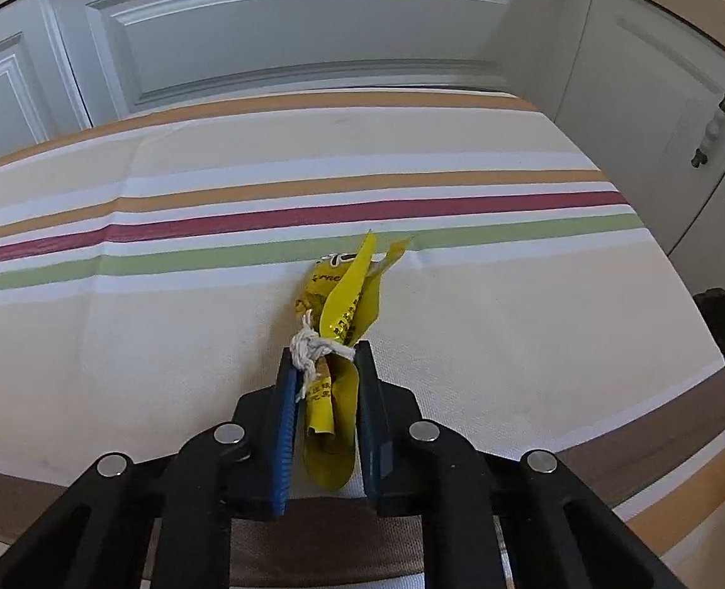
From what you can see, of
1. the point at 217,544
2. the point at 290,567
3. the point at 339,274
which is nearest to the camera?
the point at 217,544

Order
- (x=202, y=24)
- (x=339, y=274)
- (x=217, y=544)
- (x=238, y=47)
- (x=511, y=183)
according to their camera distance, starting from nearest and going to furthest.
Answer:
1. (x=217, y=544)
2. (x=339, y=274)
3. (x=511, y=183)
4. (x=202, y=24)
5. (x=238, y=47)

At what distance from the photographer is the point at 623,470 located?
0.109 metres

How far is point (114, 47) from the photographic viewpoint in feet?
1.197

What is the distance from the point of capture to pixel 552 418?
122mm

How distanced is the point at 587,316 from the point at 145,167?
0.781 feet

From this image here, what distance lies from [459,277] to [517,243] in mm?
39

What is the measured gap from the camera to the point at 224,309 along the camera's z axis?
0.139 metres

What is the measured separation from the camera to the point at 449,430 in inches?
3.23

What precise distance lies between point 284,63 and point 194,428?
0.532 meters

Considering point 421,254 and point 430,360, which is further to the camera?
point 421,254

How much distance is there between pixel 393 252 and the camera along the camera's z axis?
151mm

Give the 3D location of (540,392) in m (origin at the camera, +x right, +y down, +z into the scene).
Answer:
(0.065, 0.036, 0.128)

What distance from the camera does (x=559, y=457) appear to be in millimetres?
113

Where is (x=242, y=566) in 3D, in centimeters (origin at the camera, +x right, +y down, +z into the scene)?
(-3.2, 8.1, 8.8)

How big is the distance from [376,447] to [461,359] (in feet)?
0.213

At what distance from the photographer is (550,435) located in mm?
118

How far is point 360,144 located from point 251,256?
9.6 cm

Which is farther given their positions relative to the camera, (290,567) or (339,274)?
(339,274)

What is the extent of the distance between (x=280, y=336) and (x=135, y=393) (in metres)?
0.057

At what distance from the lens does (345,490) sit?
0.347ft

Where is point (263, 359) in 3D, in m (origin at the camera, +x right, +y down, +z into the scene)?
(-0.034, 0.023, 0.129)

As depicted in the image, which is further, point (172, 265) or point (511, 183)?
point (511, 183)
